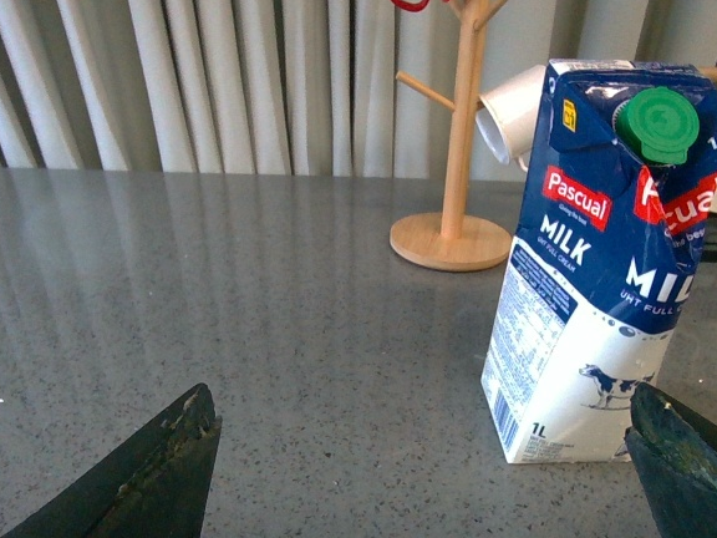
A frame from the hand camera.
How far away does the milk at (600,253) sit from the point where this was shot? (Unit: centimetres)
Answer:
21.5 centimeters.
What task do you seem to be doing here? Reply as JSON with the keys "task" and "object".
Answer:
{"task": "reaching for or handling an item on the counter", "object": "milk carton"}
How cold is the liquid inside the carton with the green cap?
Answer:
I can't tell how cold it is from a photo.
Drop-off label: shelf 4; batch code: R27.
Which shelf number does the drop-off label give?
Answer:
The drop-off label gives shelf 4.
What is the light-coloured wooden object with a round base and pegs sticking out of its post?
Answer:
It is a wooden mug stand.
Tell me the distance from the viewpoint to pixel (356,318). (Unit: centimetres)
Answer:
40.4 centimeters.
